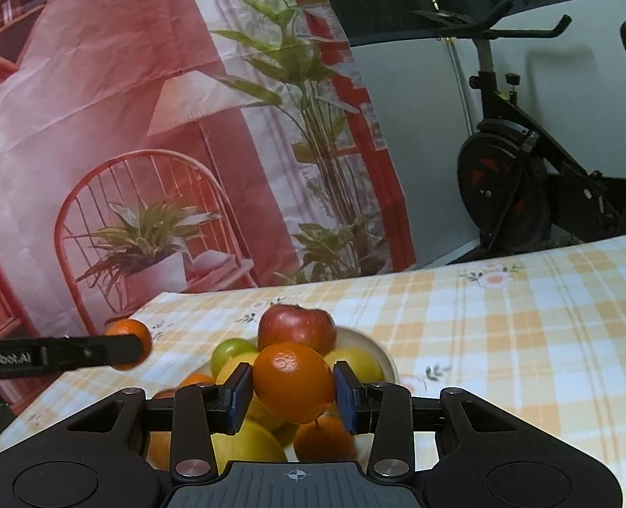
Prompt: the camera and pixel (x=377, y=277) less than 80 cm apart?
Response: yes

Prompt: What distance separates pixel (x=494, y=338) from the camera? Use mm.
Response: It's about 231 mm away.

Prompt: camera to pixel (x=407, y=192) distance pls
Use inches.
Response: It's about 55.7 in away.

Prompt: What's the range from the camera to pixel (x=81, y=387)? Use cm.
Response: 37.1 cm, roughly.

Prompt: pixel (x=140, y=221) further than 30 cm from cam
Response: yes

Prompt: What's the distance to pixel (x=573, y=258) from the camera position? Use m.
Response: The camera is 0.280 m from pixel (x=573, y=258).

